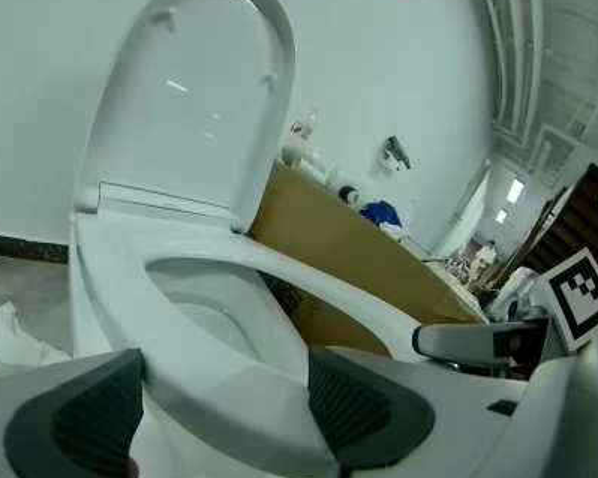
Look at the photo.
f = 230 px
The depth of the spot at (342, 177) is 23.6 in.
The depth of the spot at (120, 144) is 11.5 in.
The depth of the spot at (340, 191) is 22.6 in.
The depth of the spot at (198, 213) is 17.2 in.
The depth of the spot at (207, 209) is 18.4 in.
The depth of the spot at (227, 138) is 17.7 in.
